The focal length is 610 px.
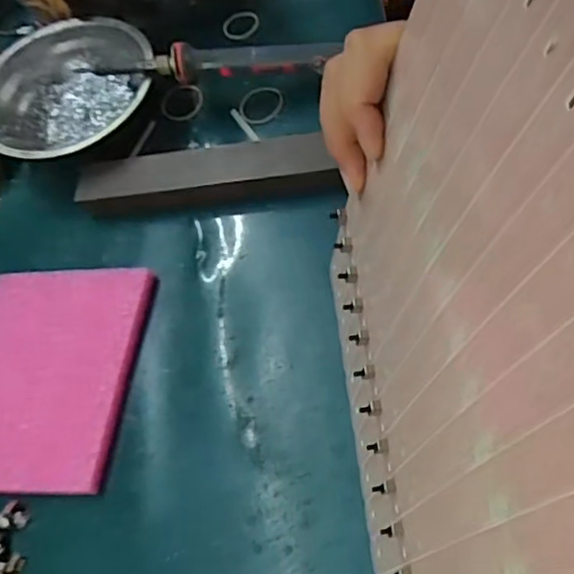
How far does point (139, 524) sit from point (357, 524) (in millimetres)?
119

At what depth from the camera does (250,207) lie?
42.8 centimetres

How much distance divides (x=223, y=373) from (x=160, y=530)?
8.9 cm

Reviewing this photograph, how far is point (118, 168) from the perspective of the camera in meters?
0.447

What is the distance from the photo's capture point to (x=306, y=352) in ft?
1.174

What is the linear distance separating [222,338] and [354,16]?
0.309 m

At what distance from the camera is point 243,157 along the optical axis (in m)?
0.417

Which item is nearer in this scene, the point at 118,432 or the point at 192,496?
the point at 192,496

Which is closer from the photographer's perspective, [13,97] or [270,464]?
[270,464]

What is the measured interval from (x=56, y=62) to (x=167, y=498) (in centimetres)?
34.6

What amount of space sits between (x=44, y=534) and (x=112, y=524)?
3.8 centimetres

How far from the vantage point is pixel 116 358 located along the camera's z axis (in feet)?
1.282

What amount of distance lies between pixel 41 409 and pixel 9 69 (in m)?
0.265

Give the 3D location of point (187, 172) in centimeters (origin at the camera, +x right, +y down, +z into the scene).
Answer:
(-5.9, -7.5, 42.5)

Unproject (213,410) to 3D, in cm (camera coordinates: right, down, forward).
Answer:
(-3.7, 7.1, 36.1)

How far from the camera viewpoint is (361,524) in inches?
11.89

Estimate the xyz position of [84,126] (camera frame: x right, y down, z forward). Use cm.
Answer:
(-13.9, -11.7, 49.1)

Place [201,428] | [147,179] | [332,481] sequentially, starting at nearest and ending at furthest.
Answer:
1. [332,481]
2. [201,428]
3. [147,179]

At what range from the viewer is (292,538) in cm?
31.3

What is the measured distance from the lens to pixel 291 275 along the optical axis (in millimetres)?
385

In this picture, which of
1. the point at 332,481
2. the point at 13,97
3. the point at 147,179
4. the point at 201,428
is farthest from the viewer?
the point at 13,97

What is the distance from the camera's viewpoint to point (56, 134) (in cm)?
51.2
